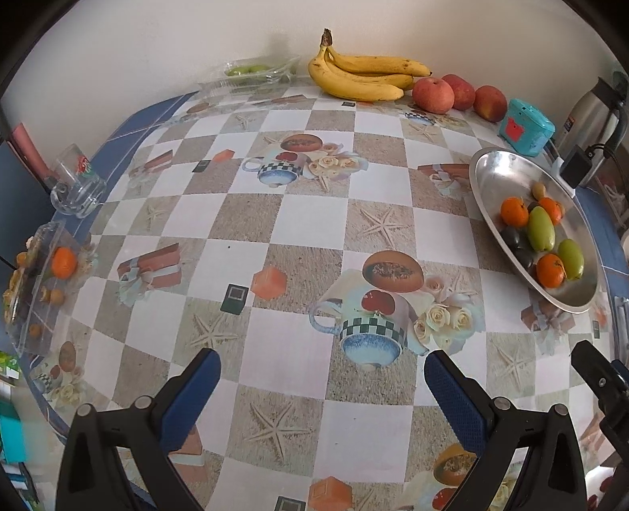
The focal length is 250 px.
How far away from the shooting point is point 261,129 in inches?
12.59

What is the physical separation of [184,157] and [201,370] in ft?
1.08

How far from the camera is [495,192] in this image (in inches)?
9.56

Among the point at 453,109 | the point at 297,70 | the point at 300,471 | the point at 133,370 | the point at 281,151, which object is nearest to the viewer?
the point at 300,471

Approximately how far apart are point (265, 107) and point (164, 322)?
0.35 m

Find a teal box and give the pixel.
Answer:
[526, 128]

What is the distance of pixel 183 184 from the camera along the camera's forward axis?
0.910ft

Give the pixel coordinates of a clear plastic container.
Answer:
(32, 284)

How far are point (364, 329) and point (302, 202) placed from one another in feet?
0.45

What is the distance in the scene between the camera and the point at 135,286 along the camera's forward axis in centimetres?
20.9

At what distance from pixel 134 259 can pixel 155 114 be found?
461 millimetres

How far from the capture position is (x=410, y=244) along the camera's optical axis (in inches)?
8.42

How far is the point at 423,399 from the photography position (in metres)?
0.15

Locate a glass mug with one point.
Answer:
(78, 184)

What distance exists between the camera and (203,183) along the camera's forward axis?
0.27 meters

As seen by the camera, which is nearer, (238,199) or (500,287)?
(500,287)

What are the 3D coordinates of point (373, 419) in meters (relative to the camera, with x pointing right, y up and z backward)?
(0.042, -0.116, -0.143)

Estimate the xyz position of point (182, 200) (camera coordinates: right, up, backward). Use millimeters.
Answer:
(-159, 69, -263)

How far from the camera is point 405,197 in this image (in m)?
0.24

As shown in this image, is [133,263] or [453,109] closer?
[133,263]

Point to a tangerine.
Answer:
[63,262]
